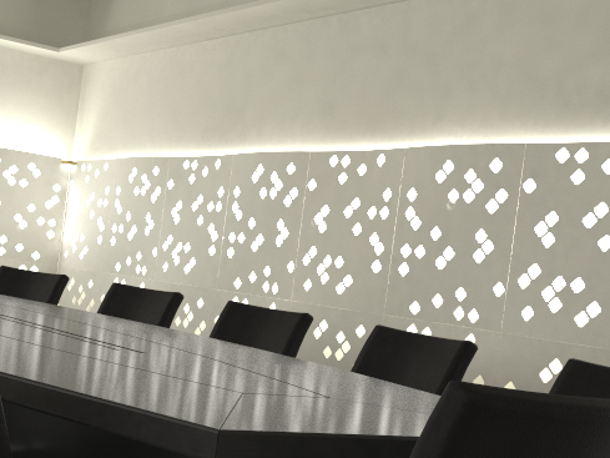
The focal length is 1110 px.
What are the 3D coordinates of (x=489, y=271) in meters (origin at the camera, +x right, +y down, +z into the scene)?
(0.64, 0.15, 3.95)

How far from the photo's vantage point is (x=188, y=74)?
19.2 ft

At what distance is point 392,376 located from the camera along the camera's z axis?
2.82 metres

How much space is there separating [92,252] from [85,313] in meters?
2.91

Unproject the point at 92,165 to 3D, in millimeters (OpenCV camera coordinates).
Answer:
(-1260, -380, 6521)

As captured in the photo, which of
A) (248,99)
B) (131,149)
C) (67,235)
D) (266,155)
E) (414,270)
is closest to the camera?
(414,270)

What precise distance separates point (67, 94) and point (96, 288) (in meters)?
1.36

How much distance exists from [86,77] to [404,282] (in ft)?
10.8

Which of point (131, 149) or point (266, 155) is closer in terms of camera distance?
point (266, 155)

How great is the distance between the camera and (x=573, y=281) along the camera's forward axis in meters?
3.65

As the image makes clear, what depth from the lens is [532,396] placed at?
1.27 metres

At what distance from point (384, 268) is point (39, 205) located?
2.96 metres

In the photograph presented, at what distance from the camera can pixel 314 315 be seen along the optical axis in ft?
15.2

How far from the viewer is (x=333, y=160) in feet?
15.8

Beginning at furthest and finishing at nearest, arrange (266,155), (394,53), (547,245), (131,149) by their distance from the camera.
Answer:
1. (131,149)
2. (266,155)
3. (394,53)
4. (547,245)

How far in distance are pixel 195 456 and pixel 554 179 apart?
2.69 metres

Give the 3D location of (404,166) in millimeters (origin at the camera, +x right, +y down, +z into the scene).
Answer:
(381, -238, 4352)

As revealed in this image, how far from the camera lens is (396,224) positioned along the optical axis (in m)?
4.35

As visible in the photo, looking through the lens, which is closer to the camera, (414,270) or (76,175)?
(414,270)

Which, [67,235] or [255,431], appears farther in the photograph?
[67,235]

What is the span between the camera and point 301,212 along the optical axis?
15.8 ft

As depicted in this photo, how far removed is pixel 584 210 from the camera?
3670mm

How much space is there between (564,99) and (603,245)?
54cm
